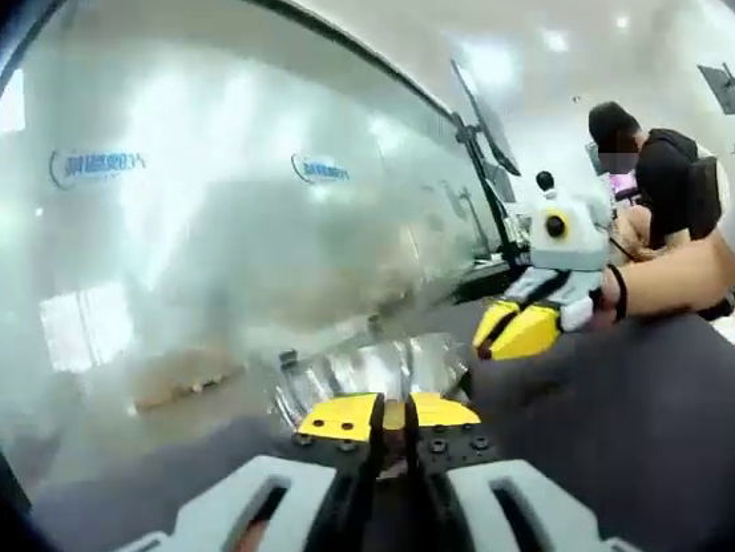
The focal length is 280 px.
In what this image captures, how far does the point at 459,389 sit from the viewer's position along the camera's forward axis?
0.594ft

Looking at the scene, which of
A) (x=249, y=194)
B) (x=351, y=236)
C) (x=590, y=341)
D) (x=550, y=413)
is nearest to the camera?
(x=550, y=413)

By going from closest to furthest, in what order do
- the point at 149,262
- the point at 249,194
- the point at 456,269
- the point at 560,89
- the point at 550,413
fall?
the point at 550,413
the point at 149,262
the point at 249,194
the point at 456,269
the point at 560,89

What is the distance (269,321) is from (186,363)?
23.2cm

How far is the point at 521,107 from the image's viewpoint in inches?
105.97

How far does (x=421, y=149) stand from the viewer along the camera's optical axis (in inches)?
63.66

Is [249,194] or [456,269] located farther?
[456,269]

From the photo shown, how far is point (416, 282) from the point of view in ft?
3.98

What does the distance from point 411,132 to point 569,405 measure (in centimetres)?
170.5

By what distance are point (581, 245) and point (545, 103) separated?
12.212 ft

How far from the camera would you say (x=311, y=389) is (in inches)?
11.26

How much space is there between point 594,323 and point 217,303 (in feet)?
2.12

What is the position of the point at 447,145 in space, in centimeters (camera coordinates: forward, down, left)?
(210.2, -109.1, -65.3)

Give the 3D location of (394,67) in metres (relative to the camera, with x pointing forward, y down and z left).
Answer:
(1.634, -1.524, -0.168)

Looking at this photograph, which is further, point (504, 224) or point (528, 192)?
point (528, 192)

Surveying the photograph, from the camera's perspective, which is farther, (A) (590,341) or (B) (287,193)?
(B) (287,193)

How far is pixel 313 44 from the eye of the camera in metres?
0.98

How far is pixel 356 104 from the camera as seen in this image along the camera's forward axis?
1.16 meters

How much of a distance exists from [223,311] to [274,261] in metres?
0.19

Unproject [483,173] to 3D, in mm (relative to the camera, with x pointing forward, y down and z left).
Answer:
(1033, -424, -471)

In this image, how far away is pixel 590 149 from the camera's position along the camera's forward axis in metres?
2.00

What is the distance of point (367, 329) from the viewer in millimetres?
908

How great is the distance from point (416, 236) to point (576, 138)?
294.3cm
